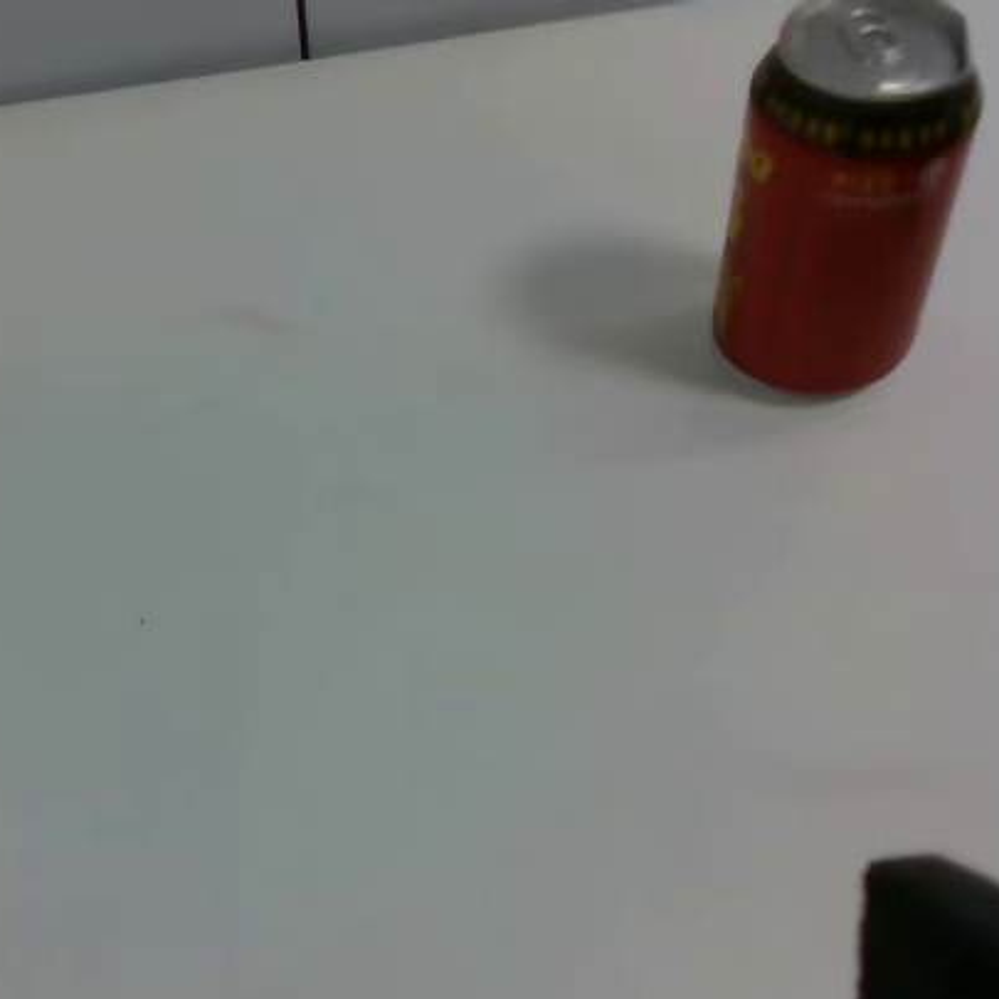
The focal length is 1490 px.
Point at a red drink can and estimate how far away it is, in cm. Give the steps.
Pixel: (844, 198)
Edge pixels: (737, 175), (951, 211)
Size in the image = √((951 - 737)² + (211 - 175)²) = 217 px
Real size ≈ 5.8 cm
Depth = focal length · real size / size in the image = 1490 · 5.8 / 217 = 39.8 cm
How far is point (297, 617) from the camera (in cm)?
43.3
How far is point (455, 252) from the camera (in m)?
0.521
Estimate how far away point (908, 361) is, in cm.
46.9
